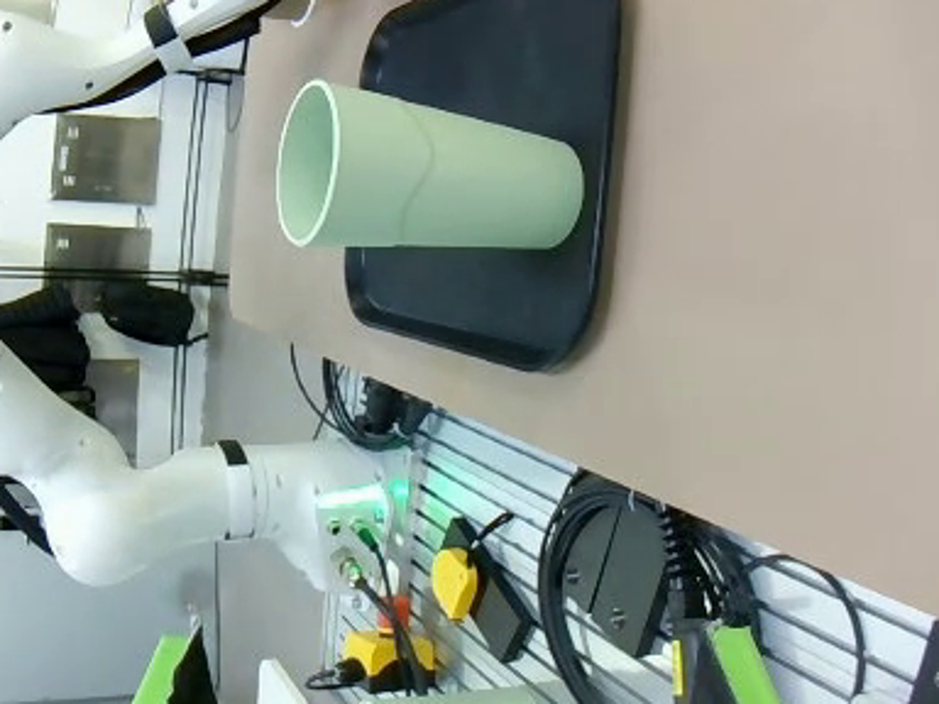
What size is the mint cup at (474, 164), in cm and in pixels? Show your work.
True size ≈ 17.2 cm
Edge pixels: (279, 163), (580, 166)
Size in the image = √((580 − 279)² + (166 − 163)²) = 301 px
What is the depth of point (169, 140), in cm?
396.3
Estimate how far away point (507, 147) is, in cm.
47.1
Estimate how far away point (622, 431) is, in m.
0.472
